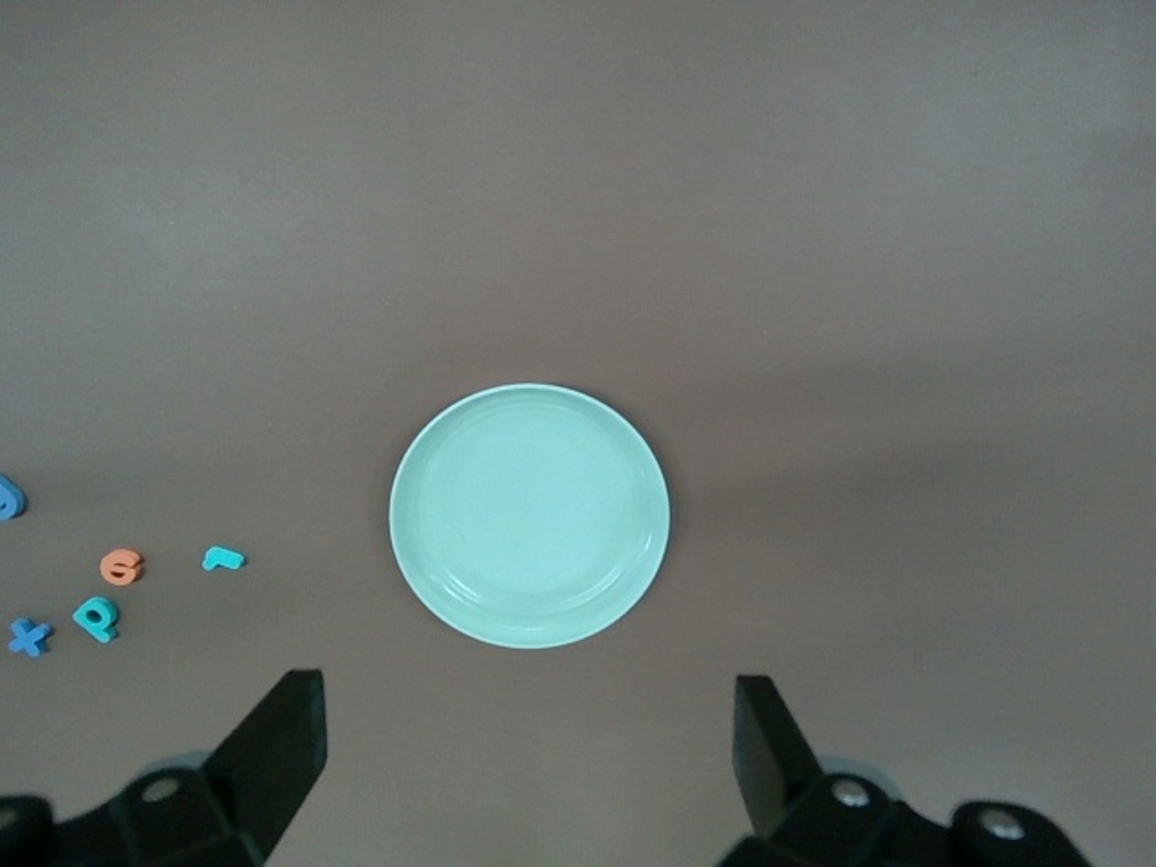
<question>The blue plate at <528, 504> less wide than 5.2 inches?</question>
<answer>No.</answer>
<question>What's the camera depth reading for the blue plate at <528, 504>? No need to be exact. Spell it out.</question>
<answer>Twenty inches.</answer>
